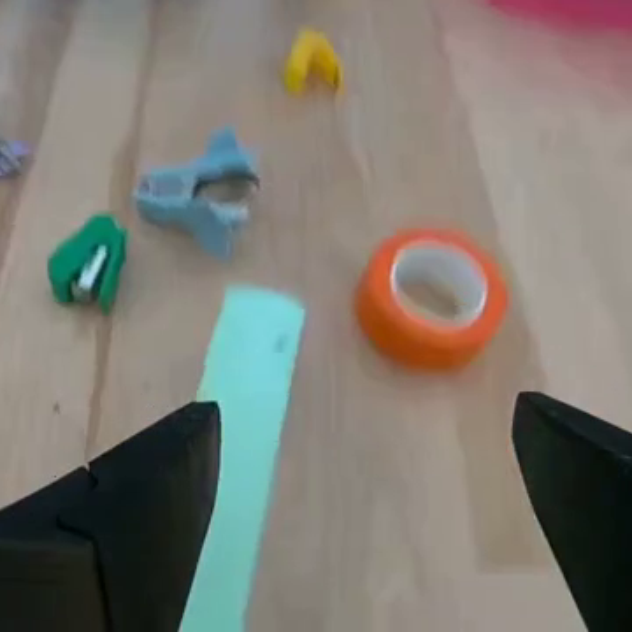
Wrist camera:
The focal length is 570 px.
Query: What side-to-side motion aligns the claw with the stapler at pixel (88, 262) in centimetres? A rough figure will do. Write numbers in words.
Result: Left ten centimetres.
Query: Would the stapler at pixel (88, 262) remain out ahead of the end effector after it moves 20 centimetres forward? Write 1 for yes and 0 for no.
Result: 0
